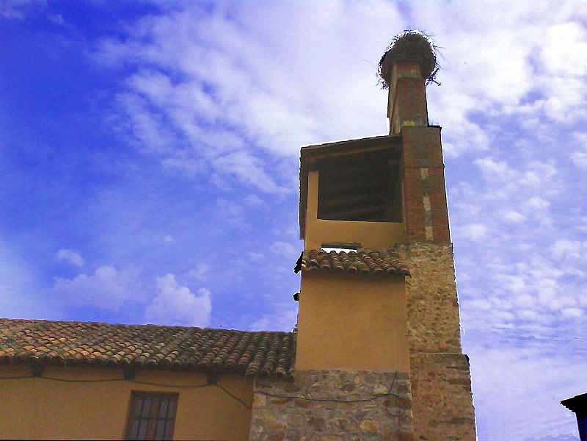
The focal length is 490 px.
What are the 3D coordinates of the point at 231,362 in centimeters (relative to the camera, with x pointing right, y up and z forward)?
(-124, -283, 969)

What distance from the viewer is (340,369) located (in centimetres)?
916

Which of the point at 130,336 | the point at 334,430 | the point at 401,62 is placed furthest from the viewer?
the point at 401,62

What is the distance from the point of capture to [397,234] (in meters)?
12.4

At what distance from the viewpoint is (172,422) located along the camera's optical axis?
31.7ft

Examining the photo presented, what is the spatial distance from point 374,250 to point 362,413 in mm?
4317

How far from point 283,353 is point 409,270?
10.5 feet

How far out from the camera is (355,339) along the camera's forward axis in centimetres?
942

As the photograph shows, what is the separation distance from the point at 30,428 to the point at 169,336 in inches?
130

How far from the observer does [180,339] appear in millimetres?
11367

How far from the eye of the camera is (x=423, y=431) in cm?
982

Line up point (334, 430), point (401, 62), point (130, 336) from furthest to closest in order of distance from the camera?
point (401, 62), point (130, 336), point (334, 430)

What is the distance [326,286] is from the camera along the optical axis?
9906 mm

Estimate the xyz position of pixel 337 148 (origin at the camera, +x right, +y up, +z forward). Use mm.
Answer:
(1218, 1984, 13336)

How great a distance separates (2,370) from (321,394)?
6.52 metres

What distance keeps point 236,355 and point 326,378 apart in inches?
82.6

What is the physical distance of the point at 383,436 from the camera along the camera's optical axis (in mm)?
8562

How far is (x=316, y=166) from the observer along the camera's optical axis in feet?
44.1

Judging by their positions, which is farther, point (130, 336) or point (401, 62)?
point (401, 62)

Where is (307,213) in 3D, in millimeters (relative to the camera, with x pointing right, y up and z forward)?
(370, 180, 12562)

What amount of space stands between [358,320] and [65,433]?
19.9 feet

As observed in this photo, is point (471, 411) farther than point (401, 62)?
No

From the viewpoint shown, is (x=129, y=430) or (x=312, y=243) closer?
(x=129, y=430)
